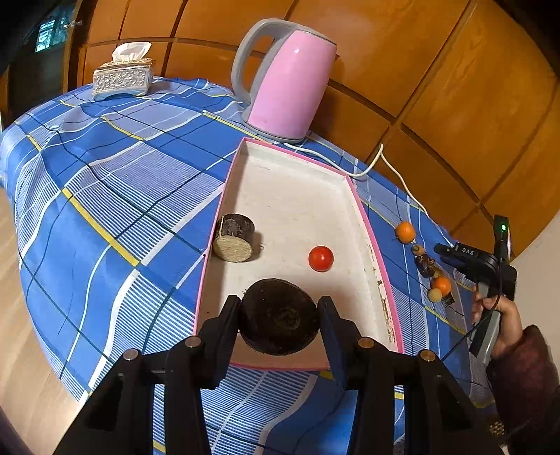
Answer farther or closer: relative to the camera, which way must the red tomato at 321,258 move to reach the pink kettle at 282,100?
farther
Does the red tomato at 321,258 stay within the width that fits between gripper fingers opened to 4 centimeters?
Yep.
